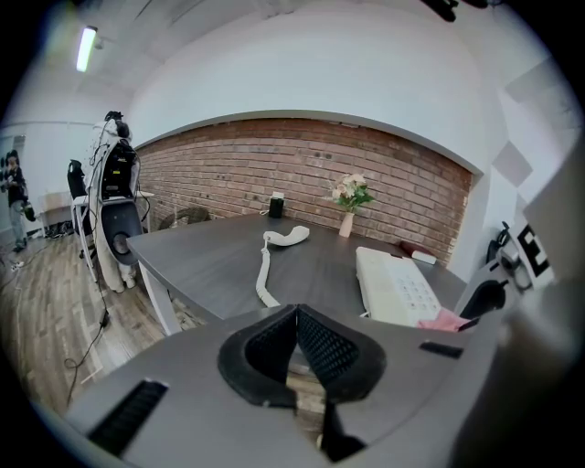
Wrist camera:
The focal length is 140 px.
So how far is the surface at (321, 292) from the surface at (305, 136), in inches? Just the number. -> 36.9
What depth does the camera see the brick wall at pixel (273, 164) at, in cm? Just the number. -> 88.9
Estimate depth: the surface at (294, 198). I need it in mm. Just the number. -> 905
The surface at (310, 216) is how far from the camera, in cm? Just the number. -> 90.3
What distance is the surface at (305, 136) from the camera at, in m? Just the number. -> 0.790
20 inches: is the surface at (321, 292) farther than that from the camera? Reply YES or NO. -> NO
